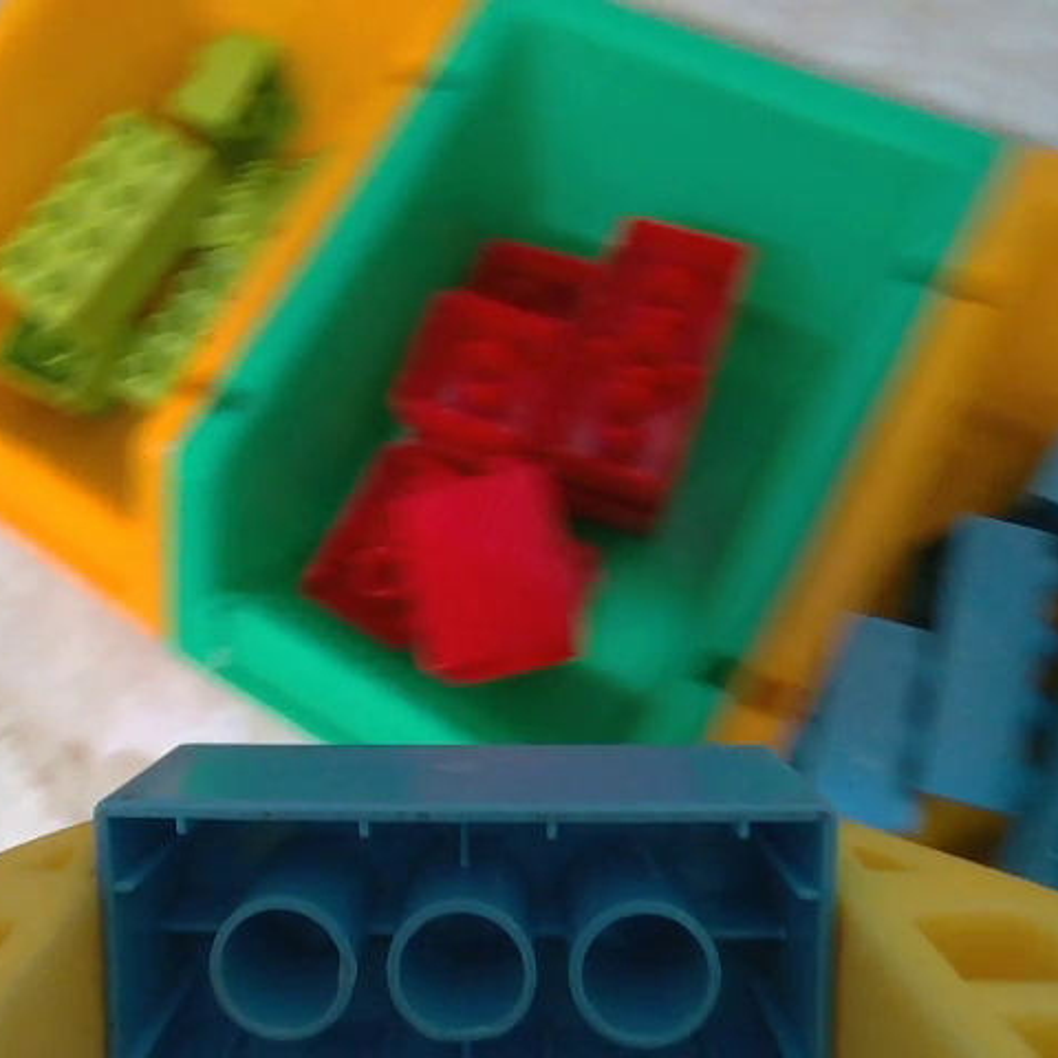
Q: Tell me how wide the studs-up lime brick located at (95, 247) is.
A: It measures about 39 millimetres.
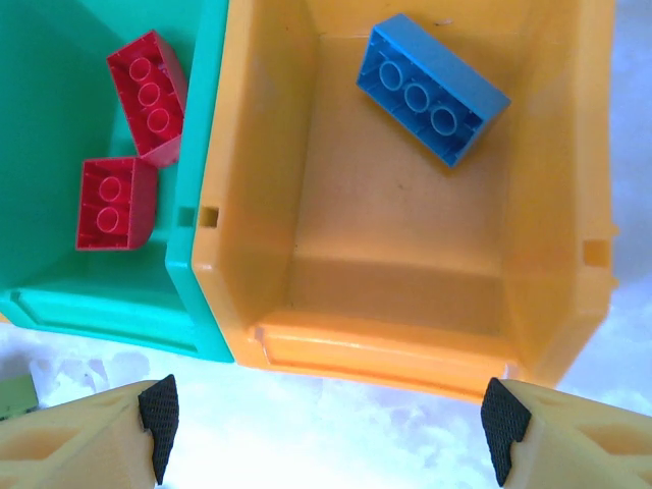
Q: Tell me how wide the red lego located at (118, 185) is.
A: It measures about 36 millimetres.
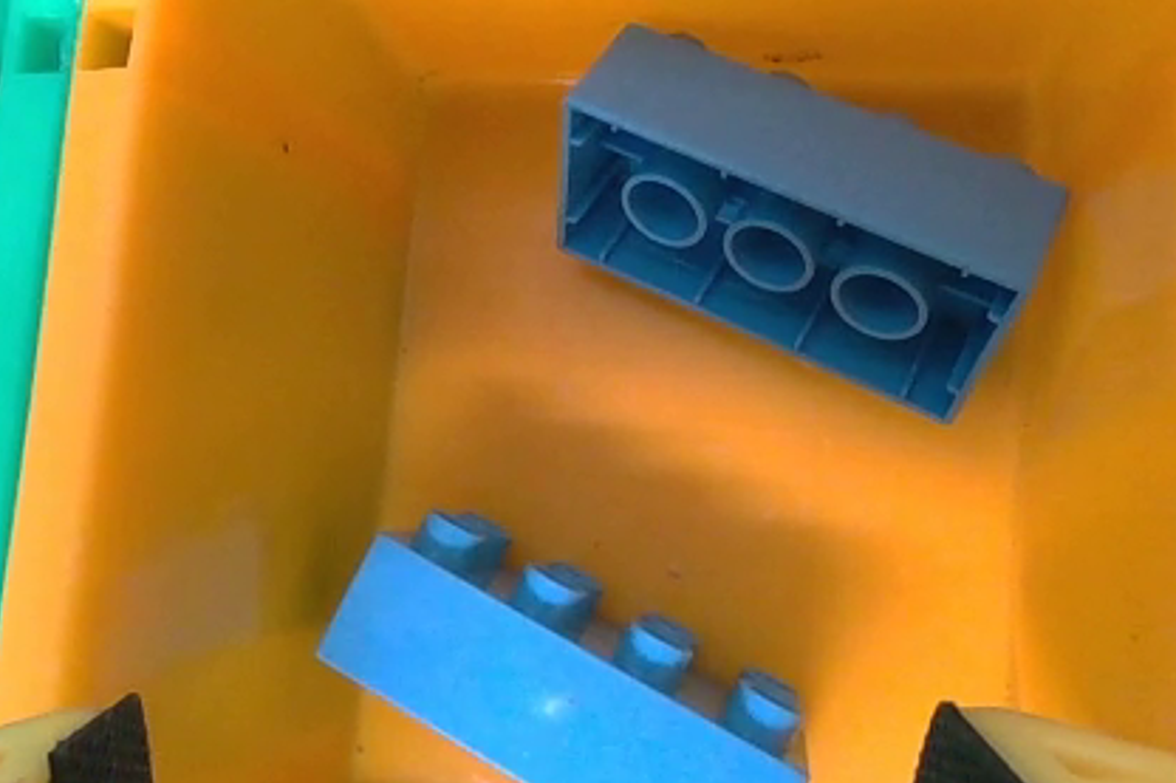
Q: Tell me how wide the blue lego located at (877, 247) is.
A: It measures about 37 millimetres.
